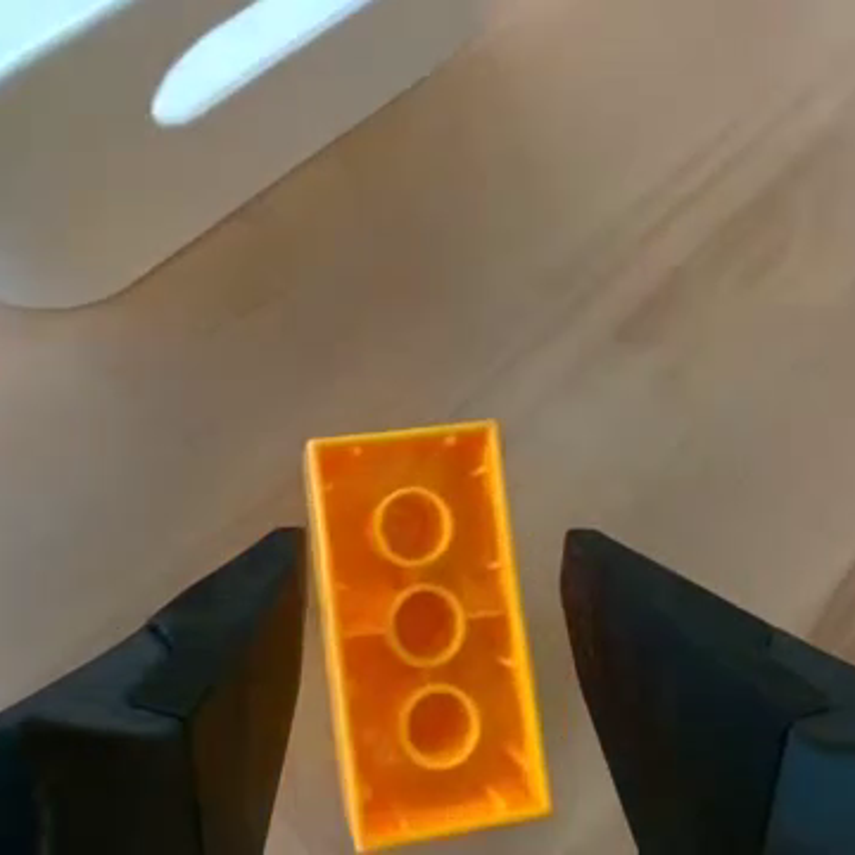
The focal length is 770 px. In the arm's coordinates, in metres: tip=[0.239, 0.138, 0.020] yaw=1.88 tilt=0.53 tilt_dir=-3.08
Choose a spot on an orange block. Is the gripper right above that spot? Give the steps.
Orange block: at (421, 630)
Where the gripper would land: (443, 568)
Error right in the image ≈ -0.004 m
Error up in the image ≈ -0.009 m
Image right, in the arm's axes = (cos(yaw), sin(yaw)) = (cos(1.88), sin(1.88)) = (-0.304, 0.953)
Image up, in the arm's axes = (-sin(yaw), cos(yaw)) = (-0.953, -0.304)
Move = error right × image right + error up × image up = -0.004 × (-0.304, 0.953) + (-0.009) × (-0.953, -0.304) = (0.010, -0.001) m
Target = tip + move = (0.239, 0.138) + (0.010, -0.001) = (0.249, 0.137) m
Length of the move = √(0.010² + (-0.001)²) = 0.010 m
Lined up (within 0.02 m)? 0.010 < 0.02, so yes
